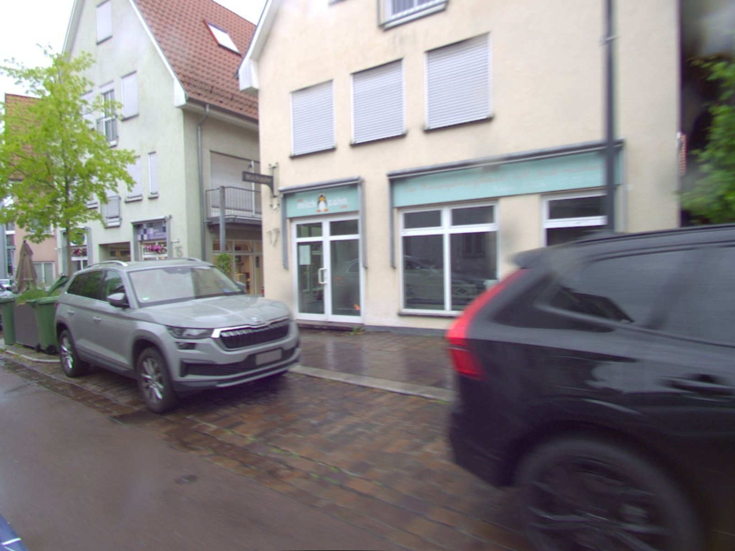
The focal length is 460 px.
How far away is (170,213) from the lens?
14043mm

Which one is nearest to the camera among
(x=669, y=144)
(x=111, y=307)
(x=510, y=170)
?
(x=111, y=307)

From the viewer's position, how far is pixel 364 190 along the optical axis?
30.1 ft

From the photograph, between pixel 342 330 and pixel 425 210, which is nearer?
pixel 425 210

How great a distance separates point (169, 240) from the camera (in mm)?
14049

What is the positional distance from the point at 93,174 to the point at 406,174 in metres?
6.63

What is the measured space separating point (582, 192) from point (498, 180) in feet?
4.28

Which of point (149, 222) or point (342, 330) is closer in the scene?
point (342, 330)

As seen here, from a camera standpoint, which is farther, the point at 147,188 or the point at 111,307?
the point at 147,188

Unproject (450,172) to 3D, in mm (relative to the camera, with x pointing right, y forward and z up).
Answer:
(1476, 8301, 1792)

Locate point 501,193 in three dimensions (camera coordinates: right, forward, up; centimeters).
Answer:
(225, 790, 134)

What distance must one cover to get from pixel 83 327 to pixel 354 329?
5123 mm

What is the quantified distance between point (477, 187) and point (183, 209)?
369 inches

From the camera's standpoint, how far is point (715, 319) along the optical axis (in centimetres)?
192

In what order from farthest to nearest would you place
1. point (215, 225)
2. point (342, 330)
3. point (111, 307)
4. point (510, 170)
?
point (215, 225), point (342, 330), point (510, 170), point (111, 307)

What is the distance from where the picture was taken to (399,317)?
903cm

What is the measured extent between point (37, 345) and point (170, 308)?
540 cm

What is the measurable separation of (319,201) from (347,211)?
2.68 feet

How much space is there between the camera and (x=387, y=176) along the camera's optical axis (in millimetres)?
9053

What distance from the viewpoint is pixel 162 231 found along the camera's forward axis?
1431 cm

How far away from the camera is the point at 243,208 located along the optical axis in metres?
15.8

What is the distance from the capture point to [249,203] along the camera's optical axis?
16.0 meters

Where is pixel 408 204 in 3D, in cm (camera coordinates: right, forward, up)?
(77, 879, 131)
